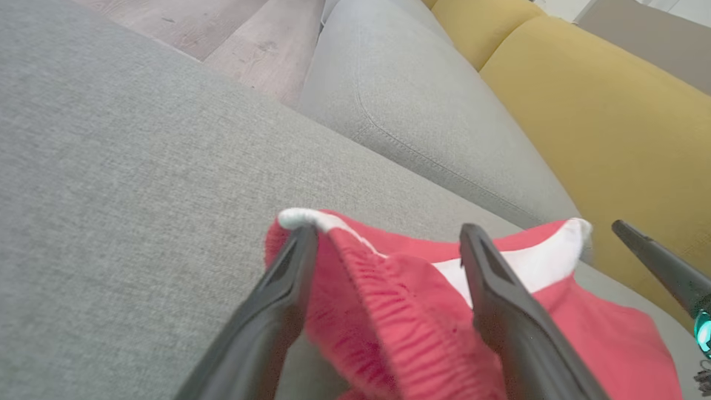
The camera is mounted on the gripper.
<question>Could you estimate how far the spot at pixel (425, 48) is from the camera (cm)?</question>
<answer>approx. 91.0 cm</answer>
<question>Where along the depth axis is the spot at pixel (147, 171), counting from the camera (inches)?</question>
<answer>approx. 6.5 in</answer>
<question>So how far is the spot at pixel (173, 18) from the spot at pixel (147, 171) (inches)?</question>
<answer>approx. 46.4 in</answer>
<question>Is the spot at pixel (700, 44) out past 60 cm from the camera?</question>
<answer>yes</answer>
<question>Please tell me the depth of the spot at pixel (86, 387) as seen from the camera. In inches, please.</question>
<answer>approx. 4.0 in</answer>
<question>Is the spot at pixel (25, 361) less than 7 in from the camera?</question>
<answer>yes</answer>
